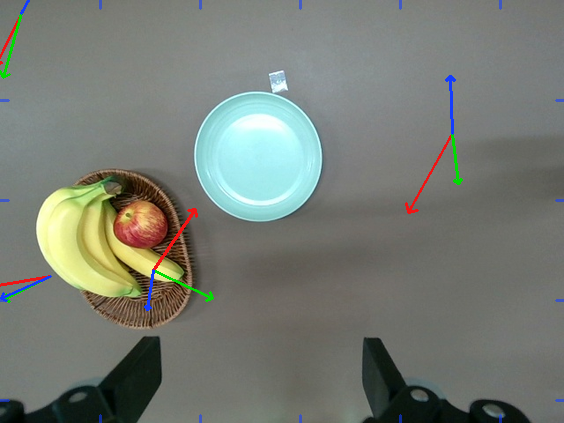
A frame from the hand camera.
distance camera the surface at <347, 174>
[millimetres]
547 mm
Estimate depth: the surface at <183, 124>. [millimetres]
545 mm
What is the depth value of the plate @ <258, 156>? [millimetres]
544 mm
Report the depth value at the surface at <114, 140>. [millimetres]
557 mm
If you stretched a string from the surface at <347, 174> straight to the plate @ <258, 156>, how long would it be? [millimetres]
145 mm
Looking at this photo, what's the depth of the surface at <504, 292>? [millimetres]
573 mm
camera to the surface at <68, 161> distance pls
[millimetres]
569 mm
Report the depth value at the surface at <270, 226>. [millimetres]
573 mm
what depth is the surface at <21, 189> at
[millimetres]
584 mm
